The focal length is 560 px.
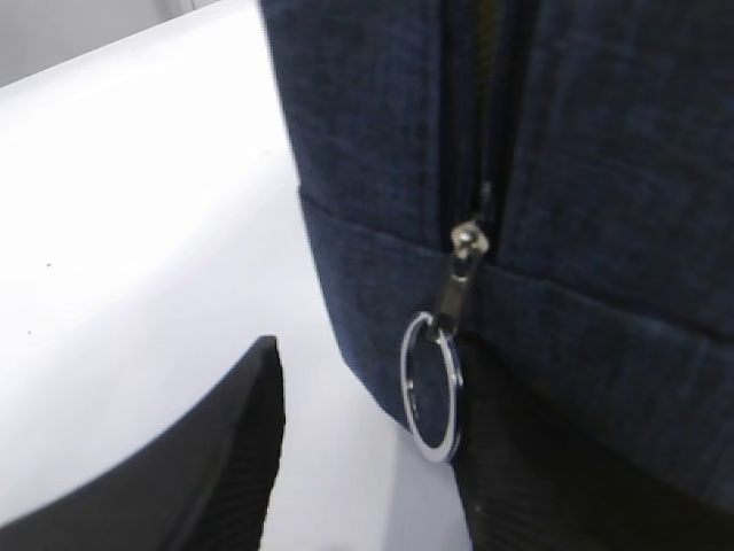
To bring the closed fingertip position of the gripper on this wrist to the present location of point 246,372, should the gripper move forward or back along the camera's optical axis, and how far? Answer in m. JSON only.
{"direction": "back", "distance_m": 0.023}

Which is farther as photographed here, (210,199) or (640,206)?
(210,199)

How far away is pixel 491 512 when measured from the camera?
0.090 m

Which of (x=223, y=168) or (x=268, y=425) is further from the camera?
(x=223, y=168)

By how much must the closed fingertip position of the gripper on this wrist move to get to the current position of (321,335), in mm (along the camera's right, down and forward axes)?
(-17, 6, 97)

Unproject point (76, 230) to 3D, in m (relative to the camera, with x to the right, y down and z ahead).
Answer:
(-0.163, -0.013, 0.315)

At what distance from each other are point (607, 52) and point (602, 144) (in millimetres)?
11

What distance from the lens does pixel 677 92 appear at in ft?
0.203

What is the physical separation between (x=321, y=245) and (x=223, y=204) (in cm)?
19.3

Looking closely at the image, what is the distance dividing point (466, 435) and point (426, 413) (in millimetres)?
31

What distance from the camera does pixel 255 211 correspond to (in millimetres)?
296

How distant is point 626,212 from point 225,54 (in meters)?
0.497

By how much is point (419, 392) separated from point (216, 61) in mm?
441

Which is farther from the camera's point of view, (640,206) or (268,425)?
(268,425)

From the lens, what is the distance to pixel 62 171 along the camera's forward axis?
0.377 metres

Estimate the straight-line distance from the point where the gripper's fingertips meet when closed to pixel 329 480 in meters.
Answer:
0.067

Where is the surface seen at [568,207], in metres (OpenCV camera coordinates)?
(0.028, -0.007, 0.079)

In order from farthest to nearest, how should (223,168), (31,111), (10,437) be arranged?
1. (31,111)
2. (223,168)
3. (10,437)

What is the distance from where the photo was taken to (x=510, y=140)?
80mm

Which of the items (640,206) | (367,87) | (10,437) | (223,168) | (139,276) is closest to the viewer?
(640,206)

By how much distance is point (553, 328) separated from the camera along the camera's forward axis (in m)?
0.096

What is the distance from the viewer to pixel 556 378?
0.337ft

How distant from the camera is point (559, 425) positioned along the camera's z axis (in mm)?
83

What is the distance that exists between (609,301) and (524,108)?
33 millimetres

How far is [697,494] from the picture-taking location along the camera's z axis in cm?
9.8

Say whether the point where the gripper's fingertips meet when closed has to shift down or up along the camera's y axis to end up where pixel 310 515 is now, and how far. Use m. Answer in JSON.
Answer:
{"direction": "down", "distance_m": 0.050}

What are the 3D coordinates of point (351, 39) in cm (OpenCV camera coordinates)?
(-0.3, -3.4, 9.0)
